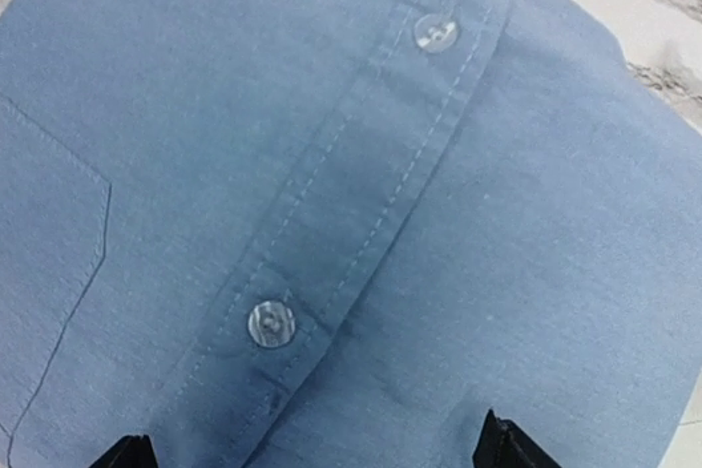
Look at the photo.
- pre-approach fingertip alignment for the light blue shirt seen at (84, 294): Left 7.0 cm; up 1.1 cm.
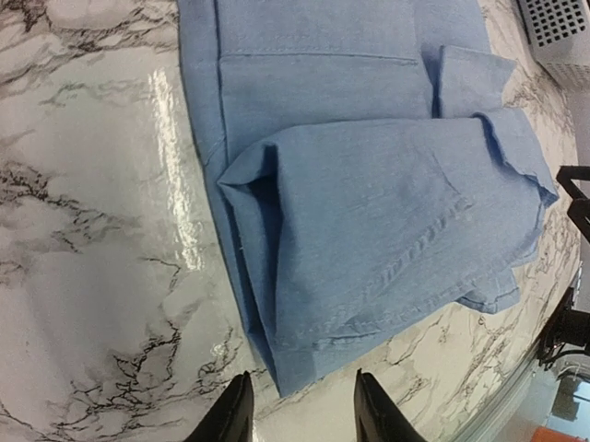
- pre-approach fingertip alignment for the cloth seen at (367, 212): Right 2.3 cm; up 4.6 cm.
